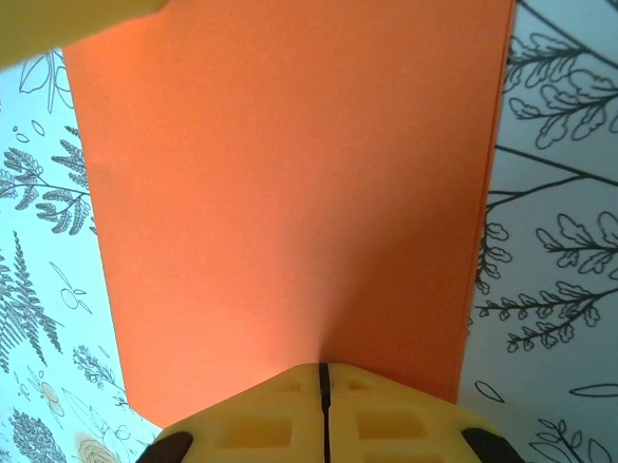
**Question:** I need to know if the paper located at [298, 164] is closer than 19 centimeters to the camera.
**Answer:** yes

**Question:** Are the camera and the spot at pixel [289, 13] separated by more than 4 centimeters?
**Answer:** yes

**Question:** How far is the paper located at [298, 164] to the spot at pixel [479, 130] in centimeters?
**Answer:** 3.2 centimeters

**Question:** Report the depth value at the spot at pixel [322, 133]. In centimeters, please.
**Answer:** 7.3 centimeters

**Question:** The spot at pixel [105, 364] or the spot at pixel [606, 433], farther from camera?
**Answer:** the spot at pixel [105, 364]

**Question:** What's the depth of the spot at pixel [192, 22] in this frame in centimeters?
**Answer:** 7.9 centimeters

